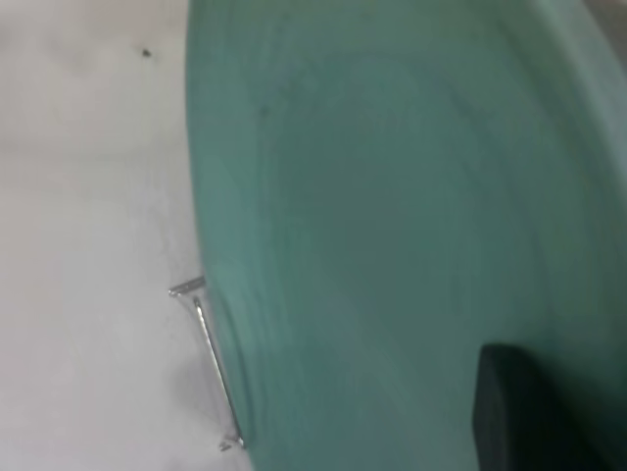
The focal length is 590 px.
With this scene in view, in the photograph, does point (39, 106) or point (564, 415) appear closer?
point (564, 415)

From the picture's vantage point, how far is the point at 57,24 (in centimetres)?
34.1

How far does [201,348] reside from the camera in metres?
0.33

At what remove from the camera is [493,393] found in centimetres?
11.2

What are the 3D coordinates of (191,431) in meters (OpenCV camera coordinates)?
(-0.062, 0.101, 0.319)

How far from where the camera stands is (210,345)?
12.92 inches

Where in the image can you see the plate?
[392,217]

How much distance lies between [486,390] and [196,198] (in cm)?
25.0

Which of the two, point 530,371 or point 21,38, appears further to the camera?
point 21,38

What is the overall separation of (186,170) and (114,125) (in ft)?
0.15

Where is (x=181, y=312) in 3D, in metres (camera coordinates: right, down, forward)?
(-0.070, 0.040, 0.328)

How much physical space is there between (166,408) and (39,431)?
62 mm

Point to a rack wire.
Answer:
[215,354]

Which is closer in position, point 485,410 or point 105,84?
point 485,410

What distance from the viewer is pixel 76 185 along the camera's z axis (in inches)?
12.91

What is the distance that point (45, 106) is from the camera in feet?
1.09

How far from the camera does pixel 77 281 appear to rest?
320mm

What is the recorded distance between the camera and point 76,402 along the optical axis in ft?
1.01

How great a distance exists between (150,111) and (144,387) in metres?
0.15
